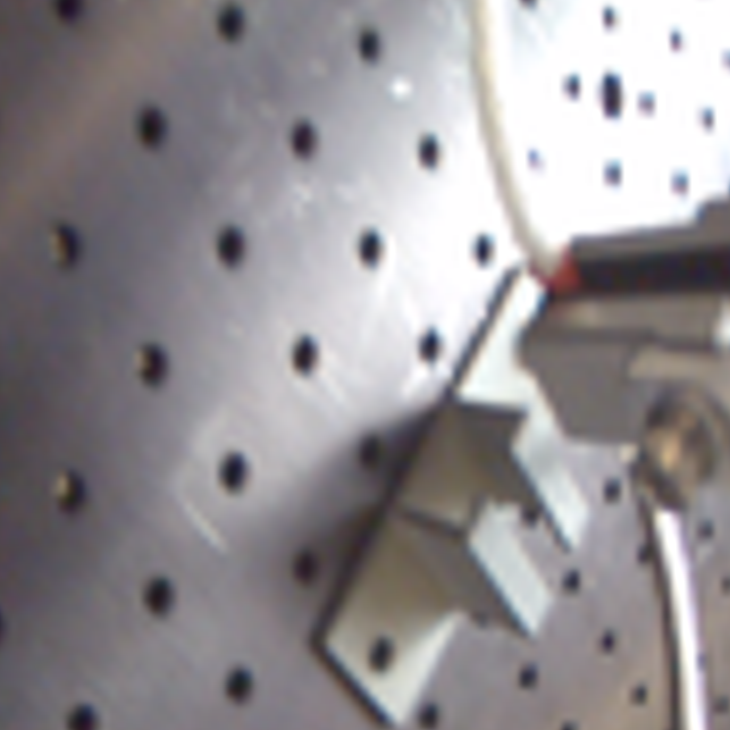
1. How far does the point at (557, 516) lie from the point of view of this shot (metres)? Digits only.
0.199
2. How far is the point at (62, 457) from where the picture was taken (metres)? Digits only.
0.160
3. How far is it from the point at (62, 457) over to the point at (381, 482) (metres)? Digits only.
0.075
